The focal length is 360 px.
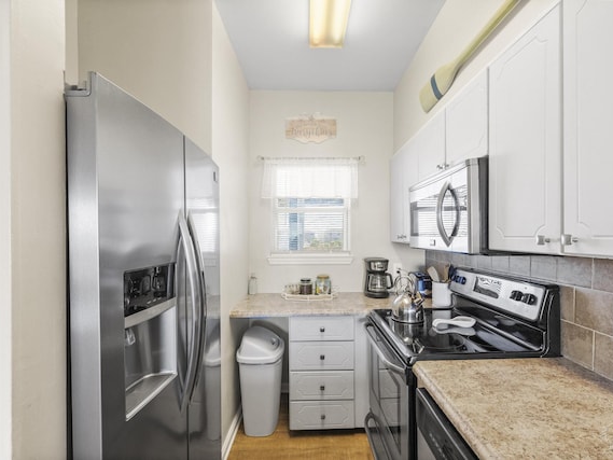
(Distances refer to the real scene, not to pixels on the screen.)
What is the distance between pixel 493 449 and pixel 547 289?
789mm

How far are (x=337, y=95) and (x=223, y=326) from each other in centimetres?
222

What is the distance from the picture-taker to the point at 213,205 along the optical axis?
5.44 feet

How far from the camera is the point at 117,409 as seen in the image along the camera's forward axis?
847mm

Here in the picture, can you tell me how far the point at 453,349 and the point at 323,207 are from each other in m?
1.99

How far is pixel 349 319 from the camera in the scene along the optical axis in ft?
7.99

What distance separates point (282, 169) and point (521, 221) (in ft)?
7.56

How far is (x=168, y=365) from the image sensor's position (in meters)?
1.15

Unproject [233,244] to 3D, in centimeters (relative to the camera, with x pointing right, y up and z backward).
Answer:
(-51, -10, -249)

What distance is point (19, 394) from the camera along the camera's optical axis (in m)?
0.66

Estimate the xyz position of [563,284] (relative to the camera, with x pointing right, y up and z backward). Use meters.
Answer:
(0.95, -0.20, -1.29)

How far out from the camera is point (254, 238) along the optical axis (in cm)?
317

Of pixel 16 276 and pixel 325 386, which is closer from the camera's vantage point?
pixel 16 276

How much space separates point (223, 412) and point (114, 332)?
1567 millimetres

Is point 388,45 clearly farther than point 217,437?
Yes

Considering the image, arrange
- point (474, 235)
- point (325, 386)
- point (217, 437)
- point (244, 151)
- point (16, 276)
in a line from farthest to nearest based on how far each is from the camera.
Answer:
point (244, 151), point (325, 386), point (217, 437), point (474, 235), point (16, 276)

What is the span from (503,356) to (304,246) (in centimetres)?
208

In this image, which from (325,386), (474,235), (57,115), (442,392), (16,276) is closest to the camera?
(16,276)

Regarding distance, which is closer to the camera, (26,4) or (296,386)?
(26,4)

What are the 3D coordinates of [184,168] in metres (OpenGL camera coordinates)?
(-0.42, 0.21, -1.25)

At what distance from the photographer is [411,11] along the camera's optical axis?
2.11 meters

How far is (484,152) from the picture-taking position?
1348 millimetres

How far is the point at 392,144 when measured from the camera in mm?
3207
